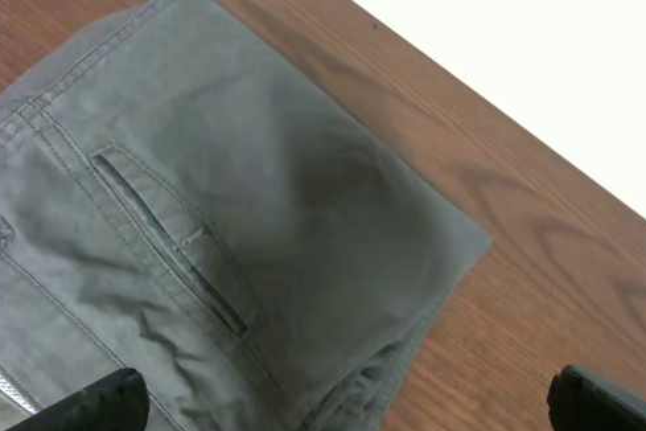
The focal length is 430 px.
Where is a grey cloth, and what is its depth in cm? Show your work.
Position in the image: (234, 255)
Endpoints: (0, 97), (379, 420)
Size in the image = √((379 - 0)² + (420 - 97)²) = 498 px
Actual size ≈ 29.1 cm
Distance = focal length · actual size / size in the image = 430 · 29.1 / 498 = 25.1 cm
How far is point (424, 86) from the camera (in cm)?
42.2
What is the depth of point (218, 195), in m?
0.263
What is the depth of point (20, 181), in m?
0.214
